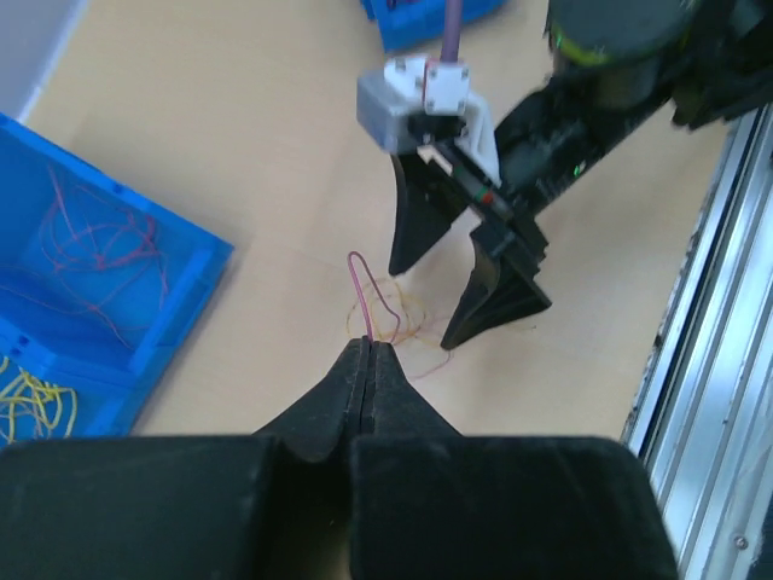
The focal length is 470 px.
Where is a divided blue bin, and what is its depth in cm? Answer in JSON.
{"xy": [94, 319], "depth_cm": 47.1}
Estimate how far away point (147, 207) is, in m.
0.368
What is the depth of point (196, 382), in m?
0.454
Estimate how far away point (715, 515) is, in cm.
37.5
